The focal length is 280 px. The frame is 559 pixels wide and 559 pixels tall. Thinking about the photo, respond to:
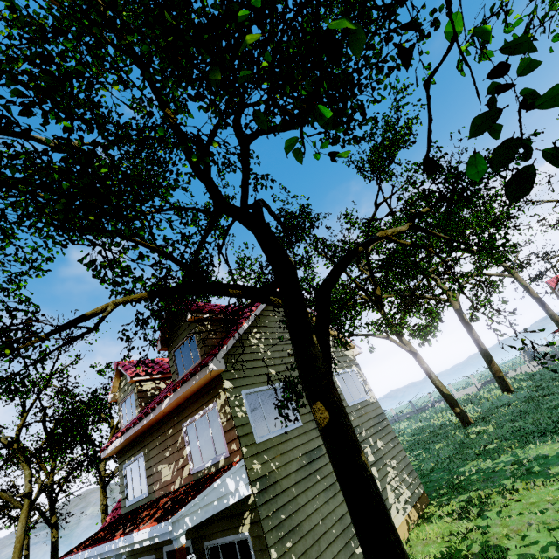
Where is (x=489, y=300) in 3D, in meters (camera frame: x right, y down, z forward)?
(4.35, 0.44, 5.79)

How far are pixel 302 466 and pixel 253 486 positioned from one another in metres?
1.83

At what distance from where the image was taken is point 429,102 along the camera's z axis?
1.64 m

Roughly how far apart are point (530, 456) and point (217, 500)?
12154mm

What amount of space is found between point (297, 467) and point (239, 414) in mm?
2242

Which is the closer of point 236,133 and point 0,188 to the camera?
point 236,133

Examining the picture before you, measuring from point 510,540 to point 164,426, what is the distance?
32.8 feet

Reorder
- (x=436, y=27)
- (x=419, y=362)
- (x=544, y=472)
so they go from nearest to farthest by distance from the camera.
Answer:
1. (x=436, y=27)
2. (x=544, y=472)
3. (x=419, y=362)

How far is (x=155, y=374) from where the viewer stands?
1217 centimetres

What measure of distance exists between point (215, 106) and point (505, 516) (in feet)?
42.1

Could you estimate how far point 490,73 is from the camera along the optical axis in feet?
5.59

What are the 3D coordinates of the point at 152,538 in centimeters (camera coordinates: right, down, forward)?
(-255, 520, 561)

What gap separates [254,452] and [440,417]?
29.1 metres

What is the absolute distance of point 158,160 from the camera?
7.64 meters

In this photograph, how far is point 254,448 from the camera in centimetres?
728

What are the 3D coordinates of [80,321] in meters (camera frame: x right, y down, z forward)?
(-4.19, 0.89, 5.89)

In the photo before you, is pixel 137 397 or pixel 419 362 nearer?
pixel 137 397

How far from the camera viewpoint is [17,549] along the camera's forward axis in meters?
18.0

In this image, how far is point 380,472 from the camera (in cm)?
994

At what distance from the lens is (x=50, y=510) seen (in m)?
24.4

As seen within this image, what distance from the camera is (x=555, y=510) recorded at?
695cm

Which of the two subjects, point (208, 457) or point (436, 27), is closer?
point (436, 27)

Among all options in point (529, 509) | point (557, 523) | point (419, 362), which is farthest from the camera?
point (419, 362)
